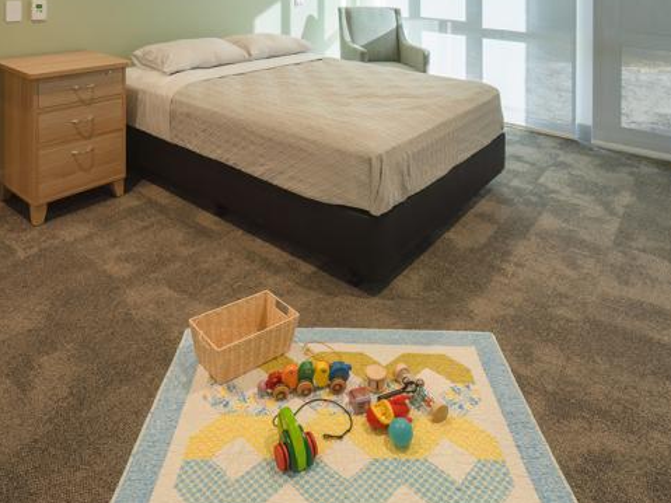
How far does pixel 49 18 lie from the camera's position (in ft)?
11.1

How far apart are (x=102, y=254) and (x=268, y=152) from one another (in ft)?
3.06

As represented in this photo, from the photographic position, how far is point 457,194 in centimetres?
307

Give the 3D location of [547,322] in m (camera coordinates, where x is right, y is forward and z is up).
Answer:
(0.84, 2.33, -0.28)

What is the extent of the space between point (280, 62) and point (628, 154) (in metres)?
2.64

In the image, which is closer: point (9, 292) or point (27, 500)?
point (27, 500)

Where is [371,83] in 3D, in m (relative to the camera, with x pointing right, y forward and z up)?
(0.21, 3.52, 0.99)

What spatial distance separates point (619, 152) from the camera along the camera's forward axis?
177 inches

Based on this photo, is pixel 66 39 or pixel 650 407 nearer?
pixel 650 407

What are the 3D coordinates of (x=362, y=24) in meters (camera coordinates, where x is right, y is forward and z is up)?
(0.22, 5.03, 1.90)

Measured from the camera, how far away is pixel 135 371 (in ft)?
6.57

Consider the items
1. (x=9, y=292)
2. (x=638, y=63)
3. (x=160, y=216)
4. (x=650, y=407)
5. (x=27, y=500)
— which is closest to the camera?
(x=27, y=500)

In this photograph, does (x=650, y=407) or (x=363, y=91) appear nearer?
(x=650, y=407)

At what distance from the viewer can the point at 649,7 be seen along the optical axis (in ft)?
13.7

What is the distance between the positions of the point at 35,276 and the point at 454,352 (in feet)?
6.05

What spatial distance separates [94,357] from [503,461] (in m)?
1.41

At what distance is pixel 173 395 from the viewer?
188cm

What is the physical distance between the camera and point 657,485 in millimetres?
1565

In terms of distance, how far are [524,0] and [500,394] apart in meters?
3.89

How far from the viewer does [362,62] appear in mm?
4657

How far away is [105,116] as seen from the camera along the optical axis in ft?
10.7

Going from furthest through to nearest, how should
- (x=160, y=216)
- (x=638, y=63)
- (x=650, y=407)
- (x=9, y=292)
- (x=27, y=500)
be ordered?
(x=638, y=63)
(x=160, y=216)
(x=9, y=292)
(x=650, y=407)
(x=27, y=500)

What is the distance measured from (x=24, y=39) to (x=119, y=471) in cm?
271
